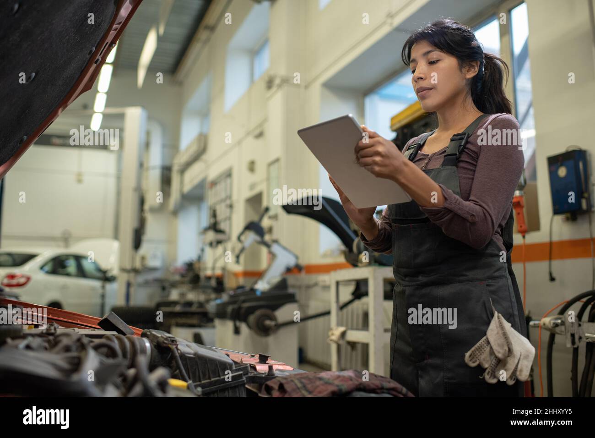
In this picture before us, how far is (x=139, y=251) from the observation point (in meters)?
13.3

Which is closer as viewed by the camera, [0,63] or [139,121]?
[0,63]

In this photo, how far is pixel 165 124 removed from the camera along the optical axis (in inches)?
537

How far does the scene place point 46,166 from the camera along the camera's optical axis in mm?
12945

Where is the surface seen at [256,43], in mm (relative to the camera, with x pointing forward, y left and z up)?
(9008, 740, 3207)

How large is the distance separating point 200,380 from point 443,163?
27.8 inches

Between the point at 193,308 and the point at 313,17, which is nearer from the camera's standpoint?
the point at 193,308

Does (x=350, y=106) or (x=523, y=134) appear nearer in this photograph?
(x=523, y=134)

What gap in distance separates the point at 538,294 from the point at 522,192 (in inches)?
25.8

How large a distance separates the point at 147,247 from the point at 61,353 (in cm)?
1334

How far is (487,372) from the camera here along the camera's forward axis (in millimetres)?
966

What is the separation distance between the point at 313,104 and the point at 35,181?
31.6 feet

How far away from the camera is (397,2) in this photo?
4.57 metres

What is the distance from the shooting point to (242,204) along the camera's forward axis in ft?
26.9

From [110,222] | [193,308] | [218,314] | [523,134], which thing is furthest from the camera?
[110,222]

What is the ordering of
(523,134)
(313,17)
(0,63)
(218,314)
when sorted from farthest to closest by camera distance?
(313,17) > (218,314) > (523,134) > (0,63)

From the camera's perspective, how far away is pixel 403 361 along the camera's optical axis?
3.72ft

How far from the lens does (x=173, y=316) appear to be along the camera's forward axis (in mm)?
5250

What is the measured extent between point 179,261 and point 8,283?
232 inches

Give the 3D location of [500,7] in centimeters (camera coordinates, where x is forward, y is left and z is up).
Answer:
(395, -162, 169)

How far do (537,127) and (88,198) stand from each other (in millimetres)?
12344

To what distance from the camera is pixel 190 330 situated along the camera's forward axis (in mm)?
5199

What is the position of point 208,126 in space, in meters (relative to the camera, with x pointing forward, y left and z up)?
(12.30, 2.22, 2.30)
